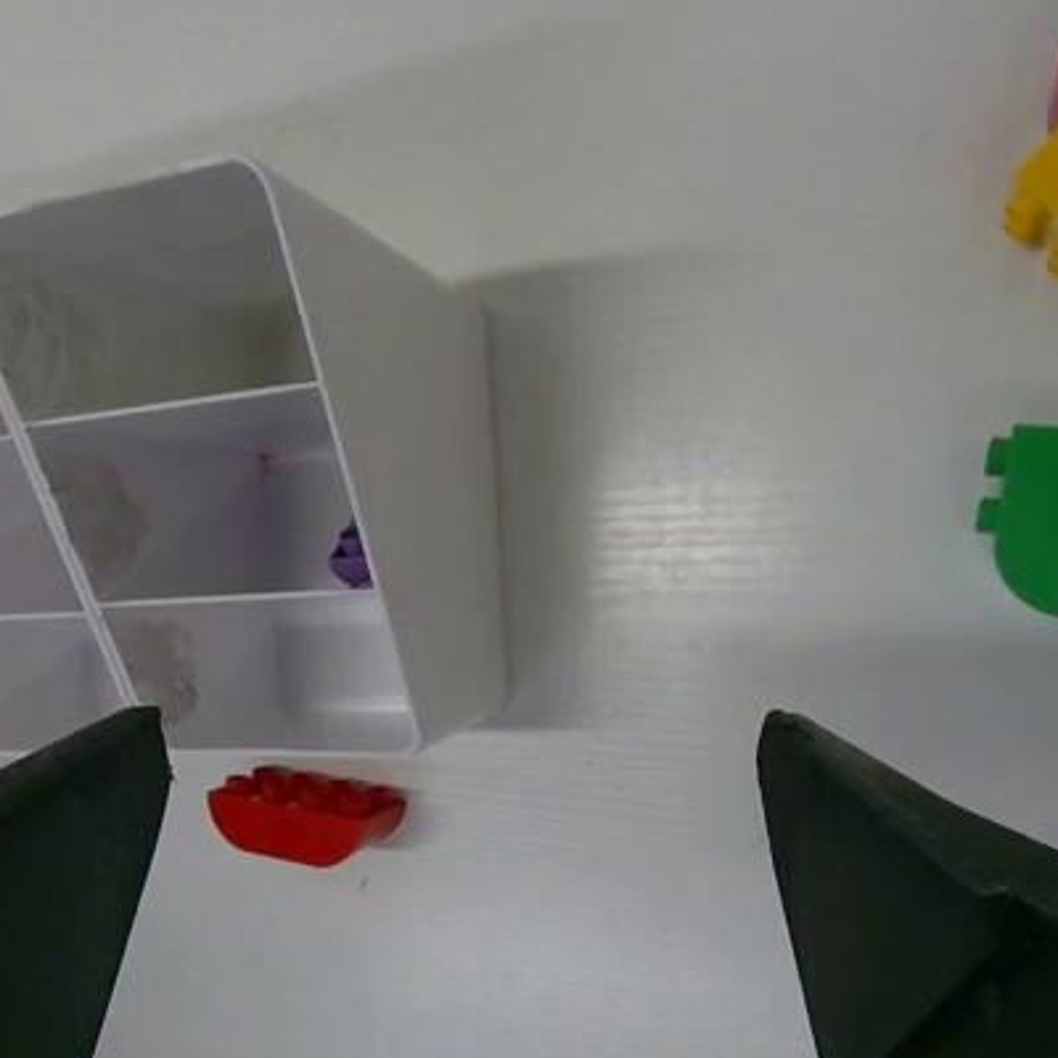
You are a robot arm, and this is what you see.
The red lego at (292,815) and the green lego at (1043,464) differ in depth, and the closer of them is the green lego.
The red lego at (292,815) is approximately 1 inch in width.
The straight-line distance between the green lego at (1043,464) and the red lego at (292,815) is 10 inches.
